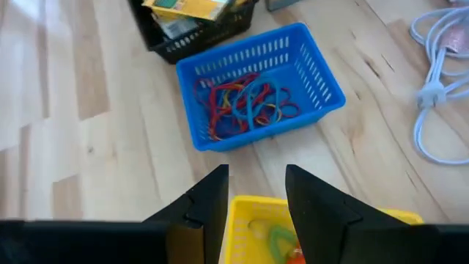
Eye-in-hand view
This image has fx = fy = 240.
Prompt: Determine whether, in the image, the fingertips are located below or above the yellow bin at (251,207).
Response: The fingertips appear above the yellow bin at (251,207) in the image.

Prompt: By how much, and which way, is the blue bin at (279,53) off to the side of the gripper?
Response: Should be 4.4 cm right.

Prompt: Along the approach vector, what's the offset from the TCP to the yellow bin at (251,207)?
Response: It's 8.5 cm.

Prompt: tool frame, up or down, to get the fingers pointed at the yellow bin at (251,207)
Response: Shift down.

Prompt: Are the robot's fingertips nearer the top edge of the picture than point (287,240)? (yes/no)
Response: Yes.

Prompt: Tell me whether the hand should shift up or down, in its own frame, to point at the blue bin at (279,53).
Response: The gripper should go up.

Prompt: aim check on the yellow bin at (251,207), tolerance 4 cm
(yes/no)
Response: no

